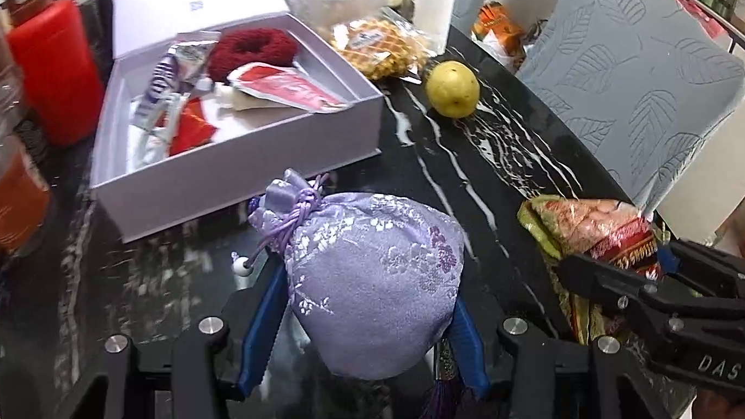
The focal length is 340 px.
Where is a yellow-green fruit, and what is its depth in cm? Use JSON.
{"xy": [453, 86], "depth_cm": 29.4}
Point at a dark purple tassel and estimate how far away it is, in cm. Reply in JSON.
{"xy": [437, 406], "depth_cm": 9.5}
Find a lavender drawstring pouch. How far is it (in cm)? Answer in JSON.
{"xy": [374, 266], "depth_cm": 9.0}
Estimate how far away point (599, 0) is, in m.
0.45
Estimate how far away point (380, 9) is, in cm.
38.5
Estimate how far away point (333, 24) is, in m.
0.37
